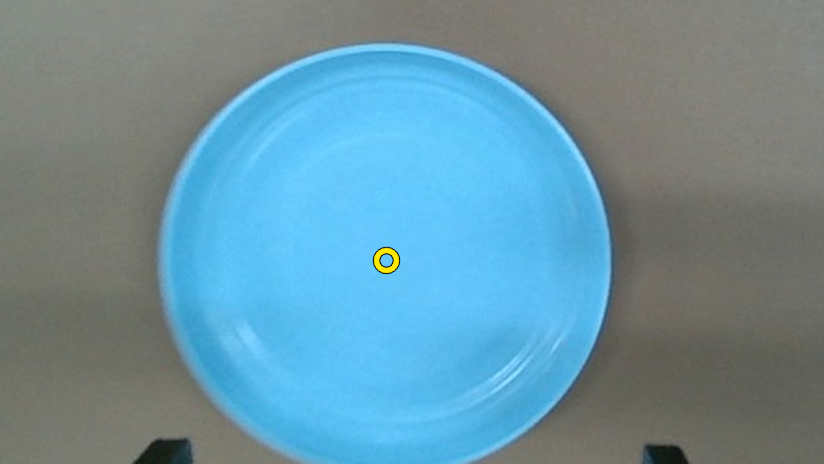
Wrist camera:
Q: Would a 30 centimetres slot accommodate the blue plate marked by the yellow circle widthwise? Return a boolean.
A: True
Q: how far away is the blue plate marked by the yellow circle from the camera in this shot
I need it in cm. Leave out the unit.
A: 35.6
